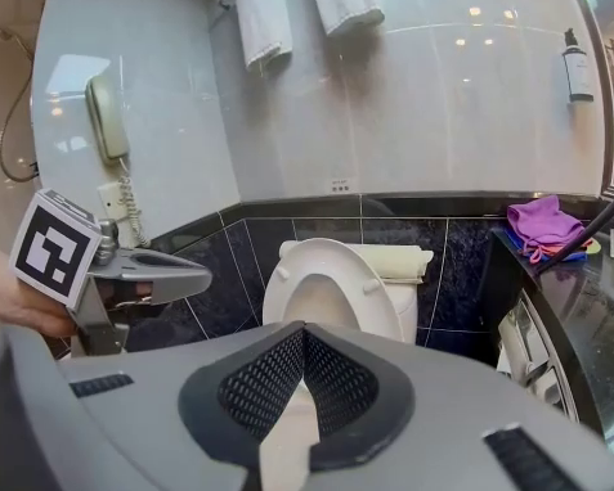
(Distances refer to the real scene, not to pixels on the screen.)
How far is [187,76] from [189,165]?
1.003 feet

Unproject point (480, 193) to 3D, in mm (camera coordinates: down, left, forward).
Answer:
(-115, -418, 366)

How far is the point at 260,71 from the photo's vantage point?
1.466 feet

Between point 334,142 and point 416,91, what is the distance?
0.238 m

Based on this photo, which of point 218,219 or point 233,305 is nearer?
point 218,219

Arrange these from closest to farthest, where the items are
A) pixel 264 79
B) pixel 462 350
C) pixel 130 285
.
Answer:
pixel 130 285
pixel 264 79
pixel 462 350

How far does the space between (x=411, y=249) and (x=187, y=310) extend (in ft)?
2.223

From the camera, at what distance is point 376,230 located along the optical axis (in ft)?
1.753

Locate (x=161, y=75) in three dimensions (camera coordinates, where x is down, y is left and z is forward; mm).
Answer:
(-488, 429, 361)

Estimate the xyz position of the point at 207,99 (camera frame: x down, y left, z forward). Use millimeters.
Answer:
(-497, 344, 517)

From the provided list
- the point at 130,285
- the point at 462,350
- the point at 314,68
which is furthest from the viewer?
the point at 462,350

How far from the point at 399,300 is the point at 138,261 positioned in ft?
1.614

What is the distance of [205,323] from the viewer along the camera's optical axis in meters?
0.619

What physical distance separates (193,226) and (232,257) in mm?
203

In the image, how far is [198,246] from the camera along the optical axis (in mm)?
582

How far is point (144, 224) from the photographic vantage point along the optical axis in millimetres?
425

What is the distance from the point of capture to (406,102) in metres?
0.351

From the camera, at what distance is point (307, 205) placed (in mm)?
595

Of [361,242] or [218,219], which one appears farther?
[218,219]

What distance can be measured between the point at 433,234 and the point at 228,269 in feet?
2.233

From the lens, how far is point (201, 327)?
60.4 cm

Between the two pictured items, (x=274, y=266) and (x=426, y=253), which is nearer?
(x=426, y=253)

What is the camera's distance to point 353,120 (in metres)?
0.423
